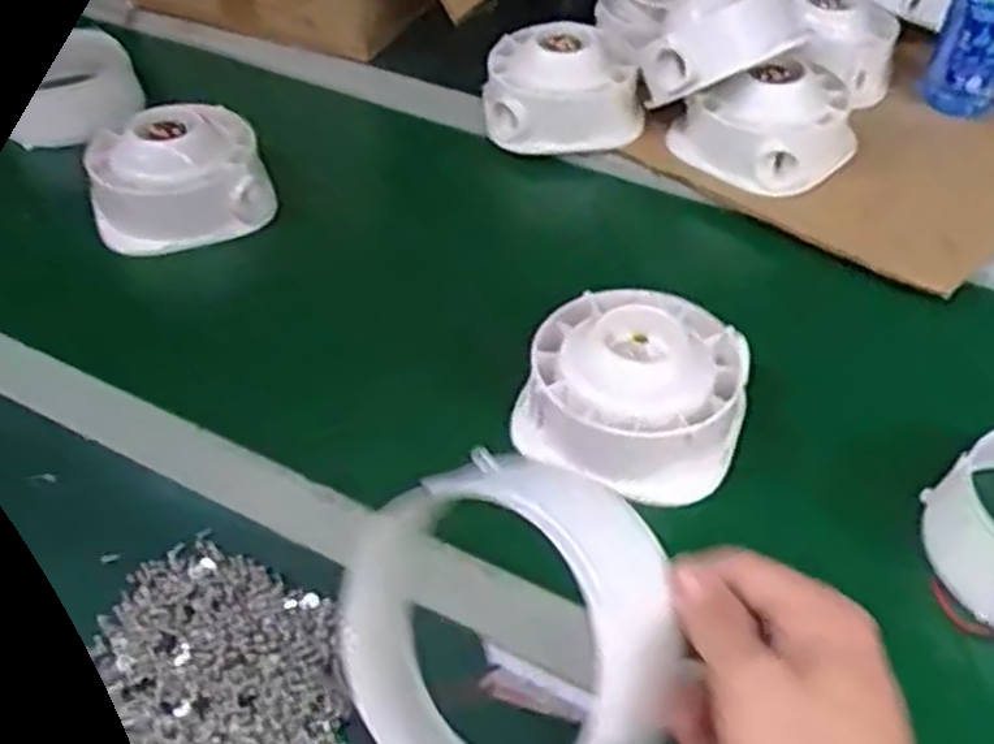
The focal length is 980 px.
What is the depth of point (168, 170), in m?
0.847
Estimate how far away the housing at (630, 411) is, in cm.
62.5
